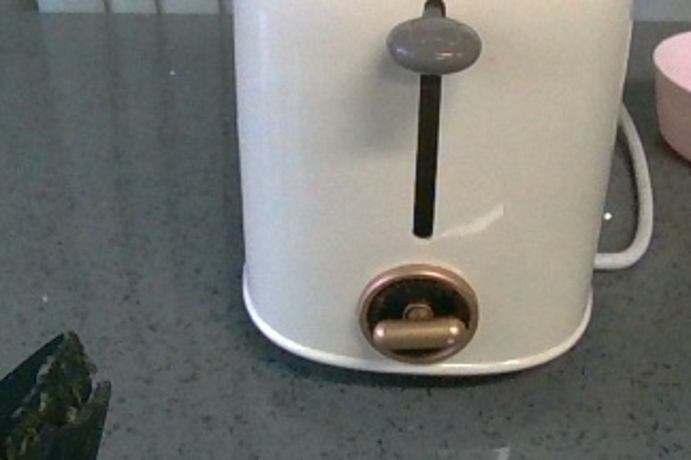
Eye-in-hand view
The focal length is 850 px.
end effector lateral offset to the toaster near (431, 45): Right 1.1 cm
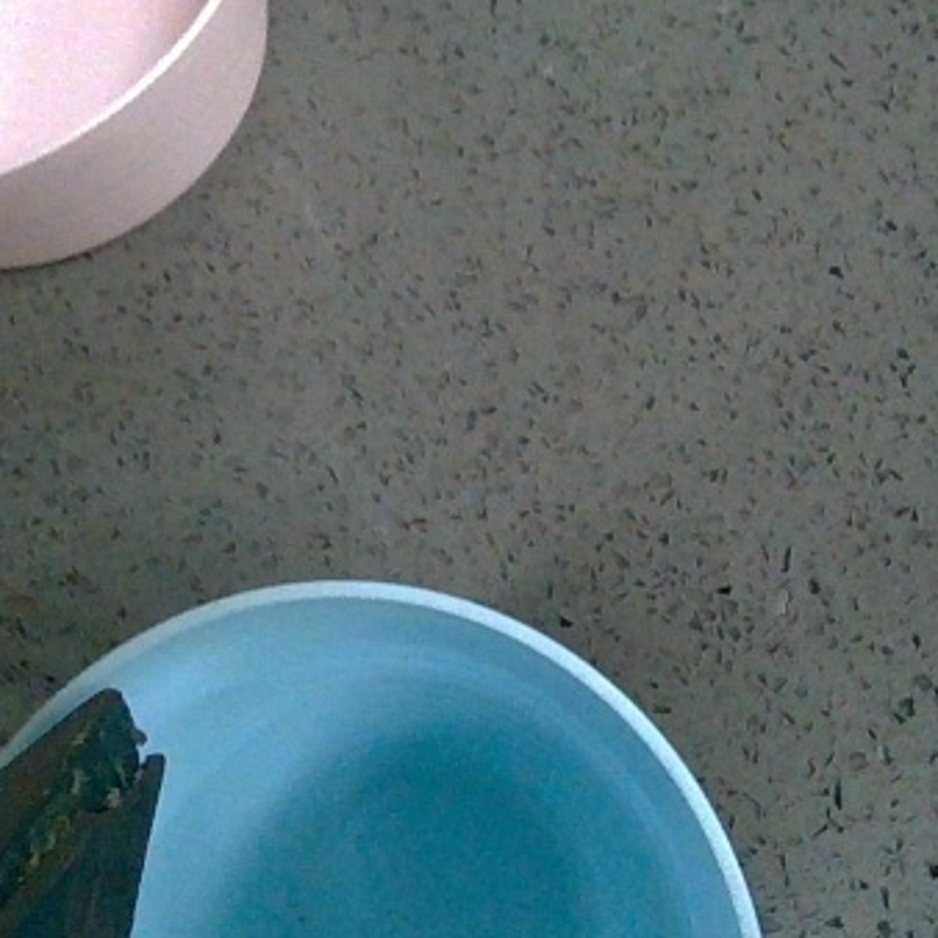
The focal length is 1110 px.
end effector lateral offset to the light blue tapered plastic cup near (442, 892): Left 1.4 cm
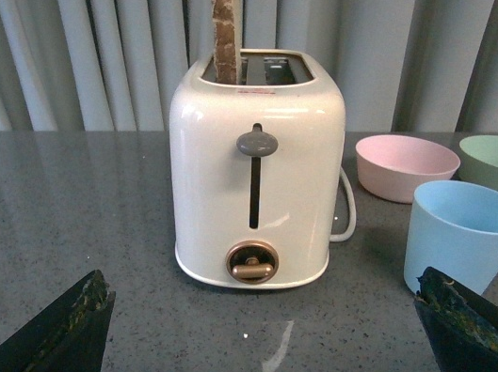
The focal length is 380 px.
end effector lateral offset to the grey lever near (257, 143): Right 1.1 cm
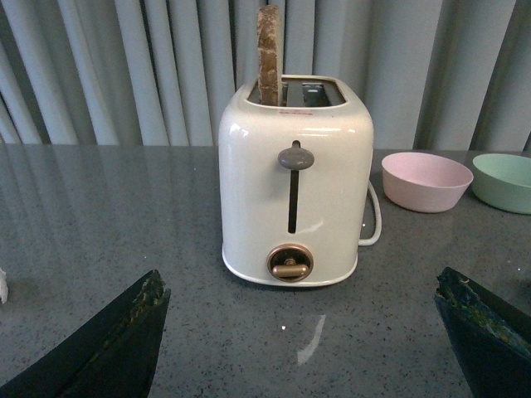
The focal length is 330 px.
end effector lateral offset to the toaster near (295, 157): Right 1.1 cm
